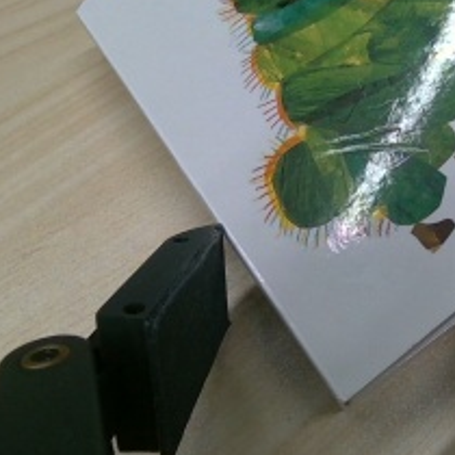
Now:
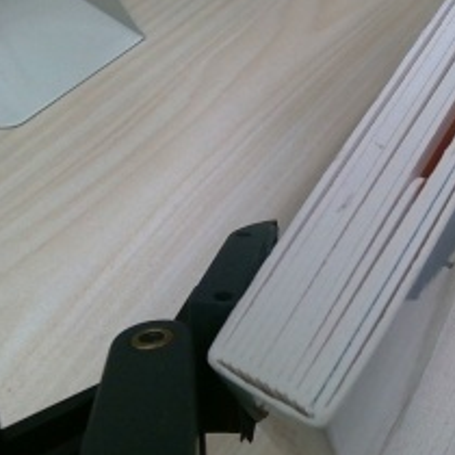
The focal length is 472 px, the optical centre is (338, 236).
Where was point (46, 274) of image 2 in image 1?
out of view
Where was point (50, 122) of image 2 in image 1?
out of view
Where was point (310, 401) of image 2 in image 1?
moved
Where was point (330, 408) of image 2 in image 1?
moved
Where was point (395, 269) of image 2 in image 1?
moved
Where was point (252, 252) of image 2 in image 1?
on the gripper
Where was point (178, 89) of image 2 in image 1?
out of view
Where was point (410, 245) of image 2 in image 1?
moved
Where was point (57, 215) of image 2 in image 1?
out of view
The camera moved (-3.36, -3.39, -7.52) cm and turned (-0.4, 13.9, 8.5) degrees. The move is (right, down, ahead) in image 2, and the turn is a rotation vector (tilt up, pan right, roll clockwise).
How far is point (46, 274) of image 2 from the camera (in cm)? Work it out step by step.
Same point in image 1: out of view, so can't triangulate
Depth by eye ≈ 18.0 cm
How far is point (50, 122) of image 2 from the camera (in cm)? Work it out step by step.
Same point in image 1: out of view, so can't triangulate
Depth by eye ≈ 21.2 cm
